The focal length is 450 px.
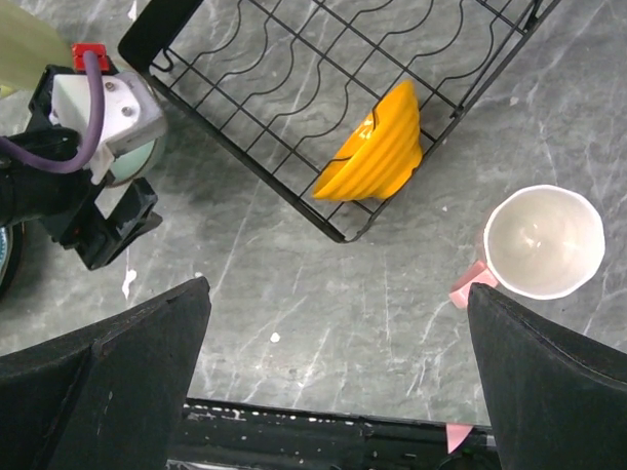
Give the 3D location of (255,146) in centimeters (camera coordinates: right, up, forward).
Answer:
(-6.0, 9.3, 47.2)

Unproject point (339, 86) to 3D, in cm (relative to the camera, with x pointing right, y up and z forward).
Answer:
(2.7, 15.1, 45.1)

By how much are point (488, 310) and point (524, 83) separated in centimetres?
36.8

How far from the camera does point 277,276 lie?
1.537 feet

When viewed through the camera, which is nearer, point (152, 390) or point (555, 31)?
point (152, 390)

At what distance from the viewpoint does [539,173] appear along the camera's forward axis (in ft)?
1.337

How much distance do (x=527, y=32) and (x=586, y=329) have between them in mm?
274

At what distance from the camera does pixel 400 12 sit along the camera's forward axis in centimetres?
42.4

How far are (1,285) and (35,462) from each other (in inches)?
20.18

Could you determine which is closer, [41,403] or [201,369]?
[41,403]

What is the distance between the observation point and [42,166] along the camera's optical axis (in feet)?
1.011

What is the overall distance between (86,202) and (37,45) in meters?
0.230

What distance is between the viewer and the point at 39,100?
32.8 centimetres

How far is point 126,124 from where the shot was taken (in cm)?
30.9

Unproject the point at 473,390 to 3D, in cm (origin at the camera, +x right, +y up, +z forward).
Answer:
(15.7, -15.2, 42.3)

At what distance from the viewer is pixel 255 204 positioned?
473 millimetres

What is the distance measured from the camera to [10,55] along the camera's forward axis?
0.439m

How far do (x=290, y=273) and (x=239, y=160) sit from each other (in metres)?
0.125

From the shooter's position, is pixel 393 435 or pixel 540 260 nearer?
pixel 540 260

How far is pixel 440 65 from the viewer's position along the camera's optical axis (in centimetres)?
41.2

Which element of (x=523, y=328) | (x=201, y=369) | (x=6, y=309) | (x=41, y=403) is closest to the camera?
(x=41, y=403)

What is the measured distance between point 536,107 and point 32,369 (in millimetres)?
444

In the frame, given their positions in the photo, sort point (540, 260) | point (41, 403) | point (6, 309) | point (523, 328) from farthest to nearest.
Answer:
point (6, 309) → point (540, 260) → point (523, 328) → point (41, 403)
